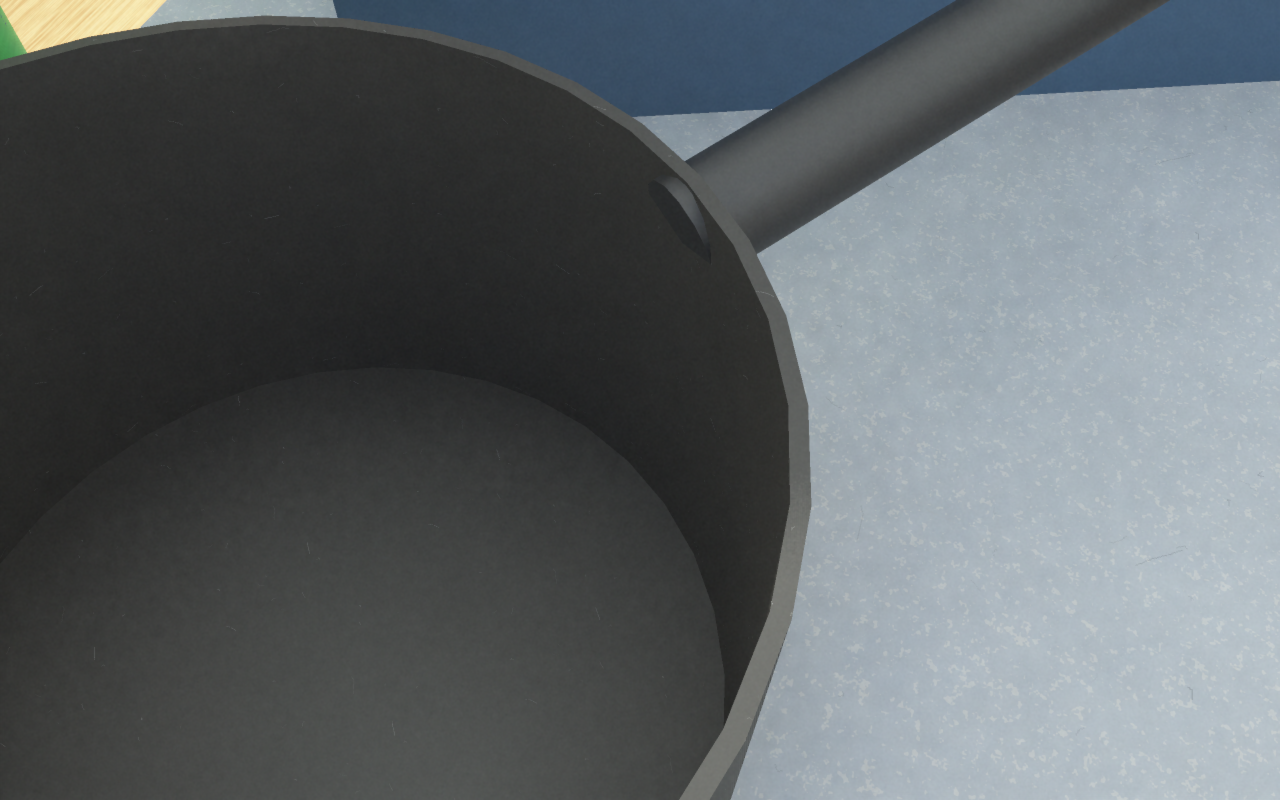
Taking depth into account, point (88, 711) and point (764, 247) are 18.8 cm apart.
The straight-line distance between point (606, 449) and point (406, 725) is 8.7 cm.
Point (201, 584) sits 26.2 cm from the camera.
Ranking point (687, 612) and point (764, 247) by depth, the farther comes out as point (687, 612).
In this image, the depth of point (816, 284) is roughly 32.4 cm.
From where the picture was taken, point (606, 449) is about 28.5 cm away.
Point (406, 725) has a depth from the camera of 24.1 cm.
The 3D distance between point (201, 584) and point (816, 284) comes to 19.4 cm.
